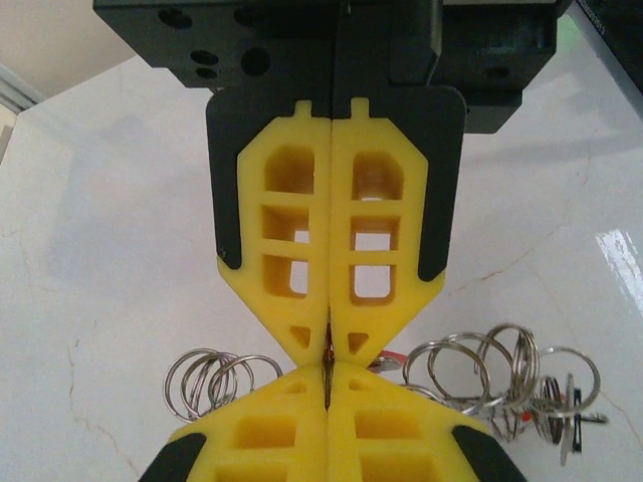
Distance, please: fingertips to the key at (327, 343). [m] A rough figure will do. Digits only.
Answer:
0.01
